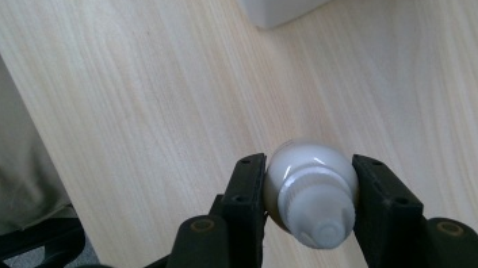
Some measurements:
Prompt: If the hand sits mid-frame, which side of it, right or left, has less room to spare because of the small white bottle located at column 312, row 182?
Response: right

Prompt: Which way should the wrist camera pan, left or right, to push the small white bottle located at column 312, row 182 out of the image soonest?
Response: left

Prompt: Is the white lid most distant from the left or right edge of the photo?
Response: left

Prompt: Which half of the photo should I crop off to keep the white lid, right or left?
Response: left

